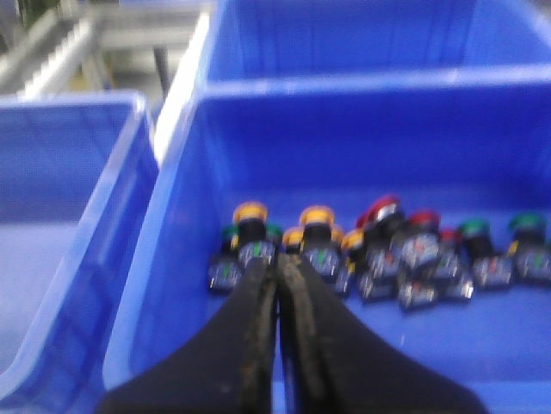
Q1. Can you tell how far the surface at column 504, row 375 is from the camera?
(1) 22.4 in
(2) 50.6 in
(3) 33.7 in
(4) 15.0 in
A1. 4

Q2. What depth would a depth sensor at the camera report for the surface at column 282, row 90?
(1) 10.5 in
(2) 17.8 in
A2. 2

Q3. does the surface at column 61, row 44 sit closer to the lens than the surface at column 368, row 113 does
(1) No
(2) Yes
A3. 1

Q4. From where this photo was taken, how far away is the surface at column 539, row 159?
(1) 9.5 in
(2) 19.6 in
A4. 2

